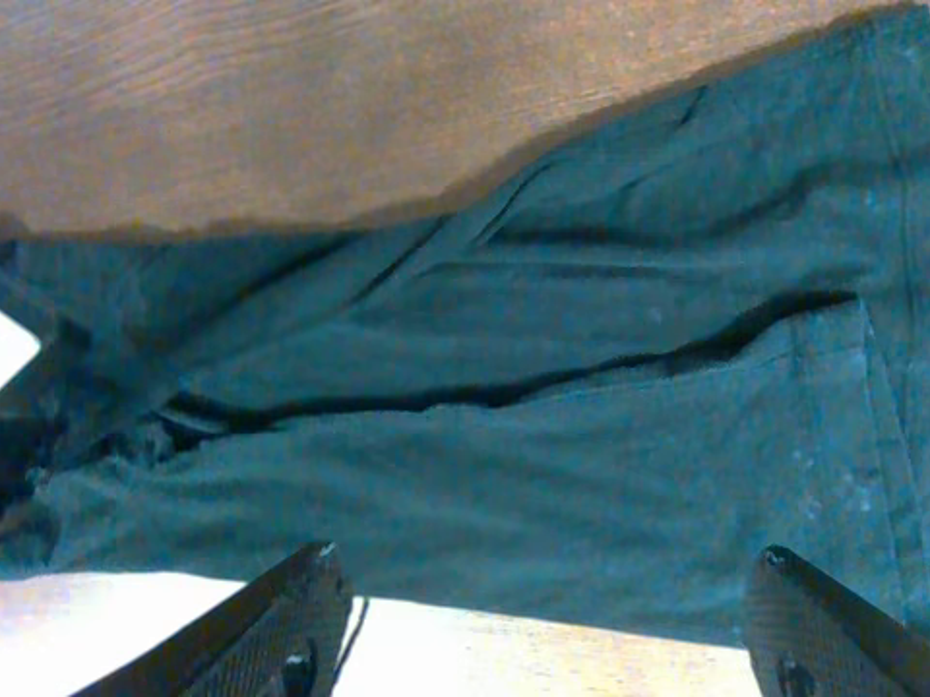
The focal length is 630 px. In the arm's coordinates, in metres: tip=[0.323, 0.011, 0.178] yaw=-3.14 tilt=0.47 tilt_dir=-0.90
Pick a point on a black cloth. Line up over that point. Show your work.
Black cloth: at (582, 386)
Going straight down, the gripper lands at: (677, 403)
Error right in the image ≈ -0.042 m
Error up in the image ≈ 0.005 m
Image right, in the arm's axes = (cos(yaw), sin(yaw)) = (cos(-3.14), sin(-3.14)) = (-1.000, -0.002)
Image up, in the arm's axes = (-sin(yaw), cos(yaw)) = (0.002, -1.000)
Move = error right × image right + error up × image up = -0.042 × (-1.000, -0.002) + 0.005 × (0.002, -1.000) = (0.042, -0.005) m
Goal = tip + move = (0.323, 0.011) + (0.042, -0.005) = (0.365, 0.006) m
Distance to move = √(0.042² + (-0.005)²) = 0.042 m
Lined up already (within 0.02 m)? 0.042 ≥ 0.02, so no
